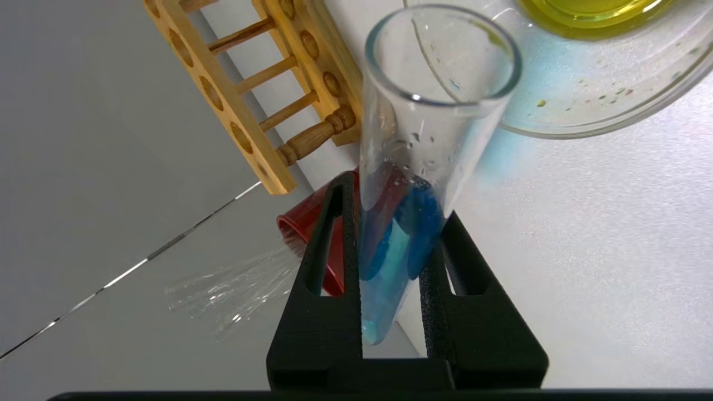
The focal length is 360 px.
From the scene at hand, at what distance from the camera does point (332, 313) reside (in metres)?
0.08

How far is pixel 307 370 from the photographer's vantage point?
6.7 cm

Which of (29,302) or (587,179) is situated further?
(29,302)

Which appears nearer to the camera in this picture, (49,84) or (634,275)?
(634,275)

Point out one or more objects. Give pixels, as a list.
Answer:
- tube (440, 128)

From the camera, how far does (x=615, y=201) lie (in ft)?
0.51

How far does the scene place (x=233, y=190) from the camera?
0.42m

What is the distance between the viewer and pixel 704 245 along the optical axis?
0.14 m

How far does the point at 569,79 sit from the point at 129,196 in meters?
0.39

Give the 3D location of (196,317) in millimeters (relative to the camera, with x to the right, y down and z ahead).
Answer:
(-177, 135, 404)

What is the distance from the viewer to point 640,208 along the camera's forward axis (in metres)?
0.15

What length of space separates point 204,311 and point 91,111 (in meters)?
0.24

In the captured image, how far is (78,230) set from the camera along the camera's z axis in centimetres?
34.8

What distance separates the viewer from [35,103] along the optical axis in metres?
0.33

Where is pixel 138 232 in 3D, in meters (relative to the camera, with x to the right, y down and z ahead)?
(-0.224, 0.036, 0.373)

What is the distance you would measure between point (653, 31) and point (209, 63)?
19.0 centimetres

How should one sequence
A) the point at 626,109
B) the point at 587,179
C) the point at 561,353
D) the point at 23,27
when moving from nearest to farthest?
the point at 626,109, the point at 587,179, the point at 561,353, the point at 23,27

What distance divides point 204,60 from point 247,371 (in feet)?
1.24
